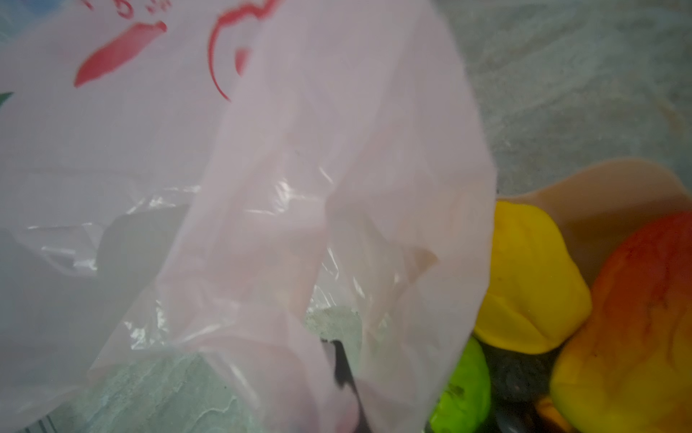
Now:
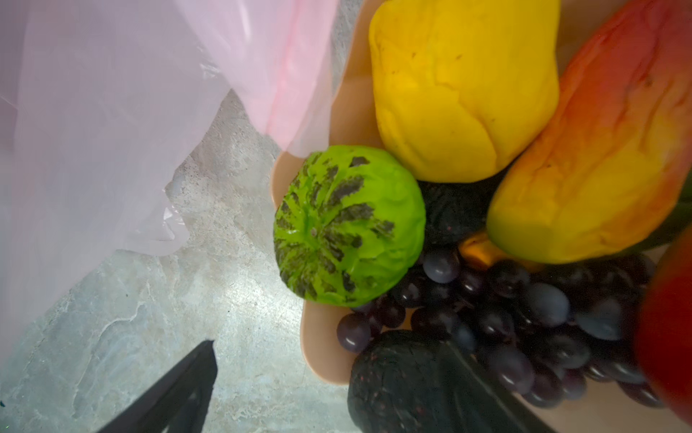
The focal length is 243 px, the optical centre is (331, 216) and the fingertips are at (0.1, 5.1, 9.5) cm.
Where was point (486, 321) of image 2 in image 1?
out of view
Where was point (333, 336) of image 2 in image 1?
out of view
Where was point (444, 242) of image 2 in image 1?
[514, 399]
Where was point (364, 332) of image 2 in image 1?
out of view
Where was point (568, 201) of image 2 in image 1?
[614, 394]
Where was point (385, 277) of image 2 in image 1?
[458, 429]
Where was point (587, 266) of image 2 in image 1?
out of view
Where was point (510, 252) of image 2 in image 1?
[576, 426]
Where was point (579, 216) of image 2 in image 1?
[626, 410]
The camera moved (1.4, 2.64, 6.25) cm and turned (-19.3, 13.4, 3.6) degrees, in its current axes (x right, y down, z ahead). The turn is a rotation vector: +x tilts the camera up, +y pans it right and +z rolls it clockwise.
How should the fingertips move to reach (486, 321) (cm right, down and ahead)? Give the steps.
Match in image 1: out of view, so can't triangulate
Depth ~ 12.4 cm
Right of the camera ~ 8.0 cm
Down from the camera ~ 5.0 cm
Offset = (right, down, depth) - fingertips = (8.0, 5.0, 12.4) - (0.1, 5.1, 9.5) = (7.9, -0.1, 2.9) cm
Between the fingers? no
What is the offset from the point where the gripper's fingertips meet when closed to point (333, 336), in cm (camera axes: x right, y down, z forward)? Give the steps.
Match in image 1: out of view, so can't triangulate
Depth ~ 14.3 cm
Right of the camera ~ 0.2 cm
Down from the camera ~ 6.6 cm
Offset = (right, down, depth) - fingertips = (0.2, 6.6, 14.3) - (0.1, 5.1, 9.5) = (0.1, 1.5, 4.8) cm
Between the fingers? no
